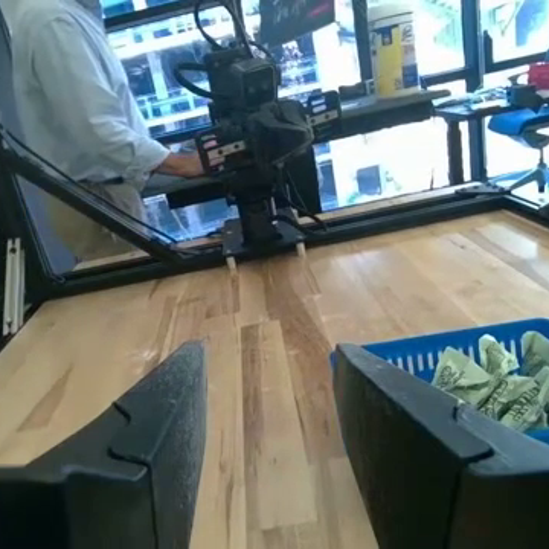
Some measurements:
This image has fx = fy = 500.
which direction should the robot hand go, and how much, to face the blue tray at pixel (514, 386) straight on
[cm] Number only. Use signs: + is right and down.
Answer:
(+15.6, +10.7)
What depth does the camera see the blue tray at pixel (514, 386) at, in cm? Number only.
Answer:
29.1
